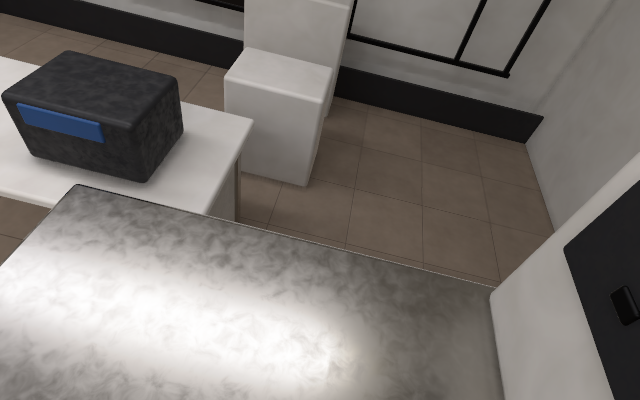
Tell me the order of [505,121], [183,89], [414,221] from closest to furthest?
1. [414,221]
2. [183,89]
3. [505,121]

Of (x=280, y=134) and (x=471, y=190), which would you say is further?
(x=471, y=190)

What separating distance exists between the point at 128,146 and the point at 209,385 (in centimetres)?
99.1

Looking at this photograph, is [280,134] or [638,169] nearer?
[638,169]

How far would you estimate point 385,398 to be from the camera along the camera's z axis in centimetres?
113.8

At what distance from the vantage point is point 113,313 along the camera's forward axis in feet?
3.844

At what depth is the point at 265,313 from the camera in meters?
1.256

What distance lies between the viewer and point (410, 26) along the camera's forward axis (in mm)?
3684

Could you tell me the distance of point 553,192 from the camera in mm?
3400

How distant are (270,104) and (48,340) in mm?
1872

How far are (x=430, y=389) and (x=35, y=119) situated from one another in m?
1.786

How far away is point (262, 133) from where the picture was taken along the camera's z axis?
2.745 meters

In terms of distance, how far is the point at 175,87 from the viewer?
1.724 meters

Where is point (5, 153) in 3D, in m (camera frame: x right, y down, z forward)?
(-1.430, -0.211, 1.680)

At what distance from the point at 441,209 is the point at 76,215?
2665 millimetres

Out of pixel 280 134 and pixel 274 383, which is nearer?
pixel 274 383

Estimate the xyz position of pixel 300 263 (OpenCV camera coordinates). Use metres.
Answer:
(-0.074, 0.243, 1.412)

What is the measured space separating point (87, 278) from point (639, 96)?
356.5 cm

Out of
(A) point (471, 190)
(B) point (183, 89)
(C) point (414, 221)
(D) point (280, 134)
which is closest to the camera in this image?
(D) point (280, 134)

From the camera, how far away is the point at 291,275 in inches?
53.96

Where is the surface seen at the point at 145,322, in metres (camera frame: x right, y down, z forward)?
(-0.552, 0.388, 1.170)

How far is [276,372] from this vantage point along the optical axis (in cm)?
113.6

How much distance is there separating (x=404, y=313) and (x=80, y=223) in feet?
4.060
